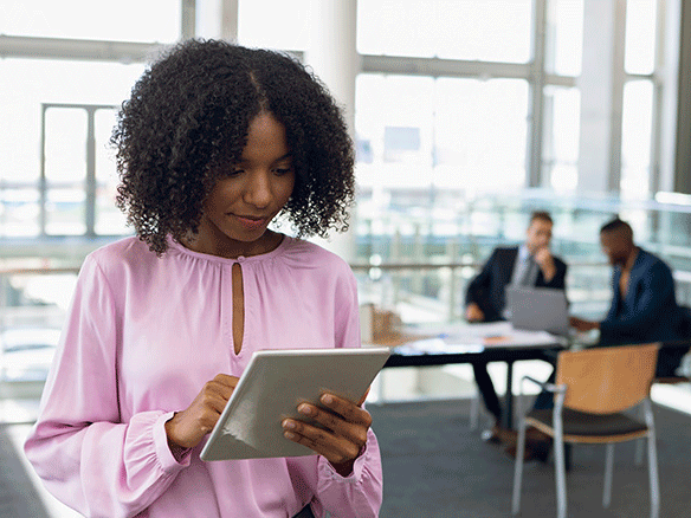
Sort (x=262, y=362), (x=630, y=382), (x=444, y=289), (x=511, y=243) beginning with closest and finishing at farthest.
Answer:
(x=262, y=362) < (x=630, y=382) < (x=444, y=289) < (x=511, y=243)

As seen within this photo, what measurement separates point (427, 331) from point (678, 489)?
157 cm

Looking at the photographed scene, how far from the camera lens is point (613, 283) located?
18.5 ft

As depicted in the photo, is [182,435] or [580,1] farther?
[580,1]

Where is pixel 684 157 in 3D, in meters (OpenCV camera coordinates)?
(5.38, -1.61, 14.84)

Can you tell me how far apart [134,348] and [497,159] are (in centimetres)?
1465

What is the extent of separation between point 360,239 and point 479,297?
14.1ft

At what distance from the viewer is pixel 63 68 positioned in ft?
42.3

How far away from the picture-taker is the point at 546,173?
53.4ft

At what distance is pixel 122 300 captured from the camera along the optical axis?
1520 millimetres

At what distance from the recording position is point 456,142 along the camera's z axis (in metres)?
15.3

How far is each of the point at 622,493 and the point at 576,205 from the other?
6061mm

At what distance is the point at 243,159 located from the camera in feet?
4.90

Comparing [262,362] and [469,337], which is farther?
[469,337]

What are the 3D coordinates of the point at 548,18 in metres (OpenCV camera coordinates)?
(3.43, -4.07, 15.85)

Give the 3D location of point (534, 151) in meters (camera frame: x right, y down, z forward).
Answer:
(3.20, -1.82, 15.95)

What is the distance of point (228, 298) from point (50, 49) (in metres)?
12.2

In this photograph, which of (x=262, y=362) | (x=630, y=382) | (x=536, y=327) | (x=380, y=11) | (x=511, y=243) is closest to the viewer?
(x=262, y=362)

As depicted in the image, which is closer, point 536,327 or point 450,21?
point 536,327

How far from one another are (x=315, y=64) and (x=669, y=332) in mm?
3089

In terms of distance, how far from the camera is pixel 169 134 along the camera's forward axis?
1.51m

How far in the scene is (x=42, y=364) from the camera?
6.60 meters

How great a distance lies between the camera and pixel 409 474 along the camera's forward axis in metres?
5.14
